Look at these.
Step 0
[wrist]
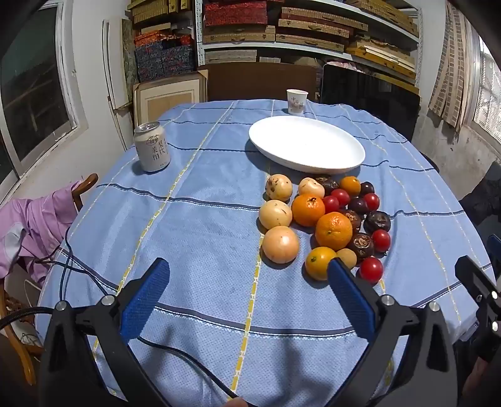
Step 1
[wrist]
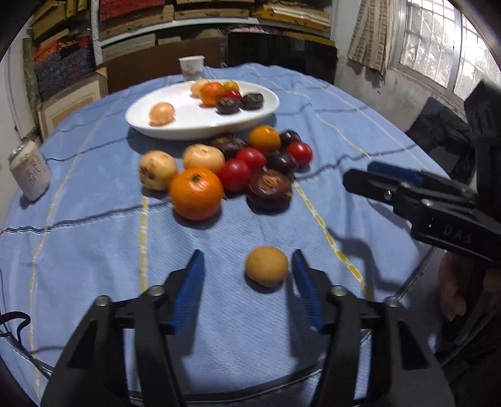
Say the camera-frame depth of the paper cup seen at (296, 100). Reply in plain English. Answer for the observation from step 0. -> The depth of the paper cup seen at (296, 100) is 55.0 cm.
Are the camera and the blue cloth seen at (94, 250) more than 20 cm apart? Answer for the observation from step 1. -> no
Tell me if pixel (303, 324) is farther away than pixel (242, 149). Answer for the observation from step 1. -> no
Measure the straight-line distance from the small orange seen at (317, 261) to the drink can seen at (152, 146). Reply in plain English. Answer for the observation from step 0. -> The distance of the small orange seen at (317, 261) from the drink can seen at (152, 146) is about 32.5 cm.
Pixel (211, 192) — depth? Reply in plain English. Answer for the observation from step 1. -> The camera sees pixel (211, 192) at a depth of 14.4 cm.
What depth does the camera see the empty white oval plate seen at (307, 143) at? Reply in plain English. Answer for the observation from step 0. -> From where the picture was taken, the empty white oval plate seen at (307, 143) is about 41.5 cm away.
